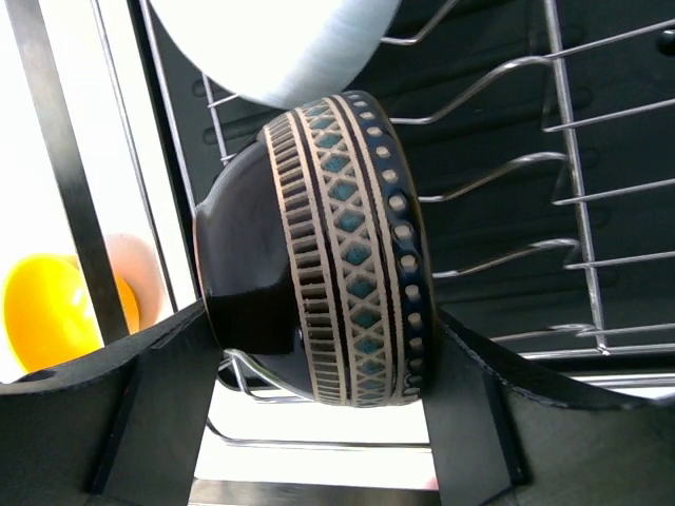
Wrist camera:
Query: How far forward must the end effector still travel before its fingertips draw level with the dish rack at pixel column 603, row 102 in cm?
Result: 10.3 cm in the pointing direction.
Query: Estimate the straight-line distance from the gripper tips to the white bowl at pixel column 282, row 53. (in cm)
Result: Roughly 8.7 cm.
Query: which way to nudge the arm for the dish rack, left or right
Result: Going by the photo, right.
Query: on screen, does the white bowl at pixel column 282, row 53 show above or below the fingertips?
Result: In the shot, the white bowl at pixel column 282, row 53 is above the fingertips.
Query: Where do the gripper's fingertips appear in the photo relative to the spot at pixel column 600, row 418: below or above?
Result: In the photo, the gripper's fingertips are above the spot at pixel column 600, row 418.
